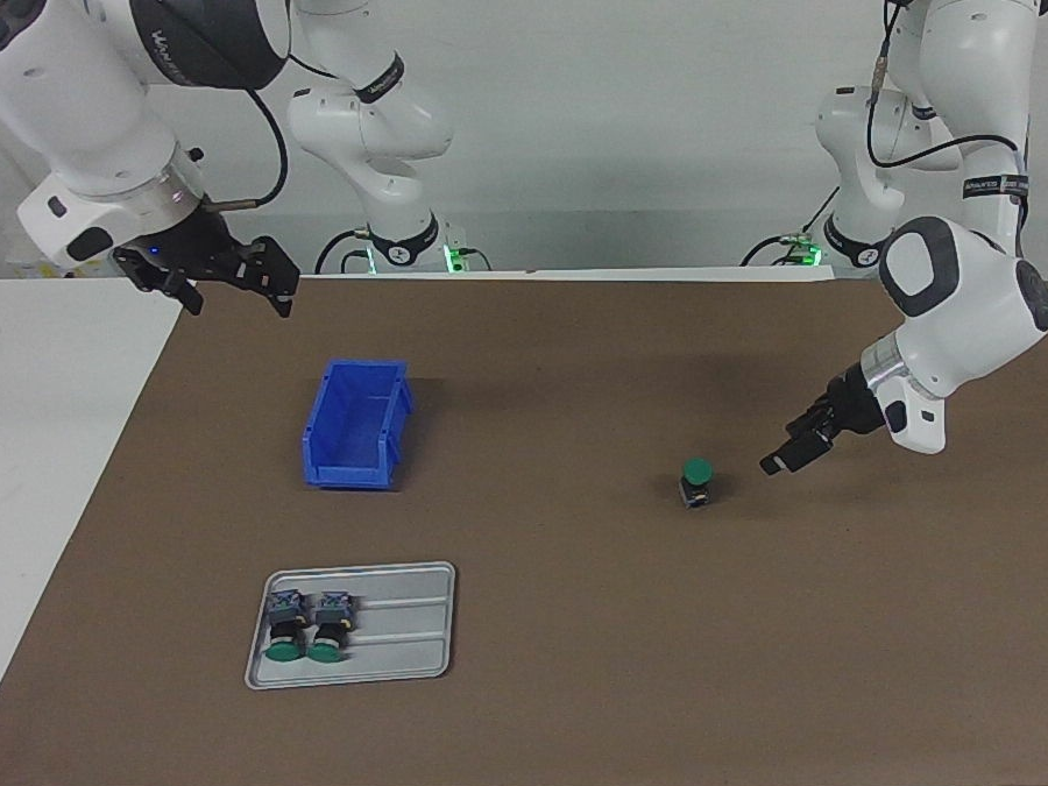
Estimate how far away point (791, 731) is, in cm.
82.0
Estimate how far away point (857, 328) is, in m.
1.177
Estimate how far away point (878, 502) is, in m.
0.997
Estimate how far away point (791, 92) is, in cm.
163.1
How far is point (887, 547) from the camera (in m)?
0.958
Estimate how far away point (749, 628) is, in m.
0.892
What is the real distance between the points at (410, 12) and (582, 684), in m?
1.356
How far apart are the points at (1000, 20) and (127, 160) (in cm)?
77.8
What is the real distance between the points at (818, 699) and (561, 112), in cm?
137.4
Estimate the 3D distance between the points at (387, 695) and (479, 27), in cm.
131.3
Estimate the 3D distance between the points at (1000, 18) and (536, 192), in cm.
128.9
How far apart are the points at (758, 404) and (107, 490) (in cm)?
93.0
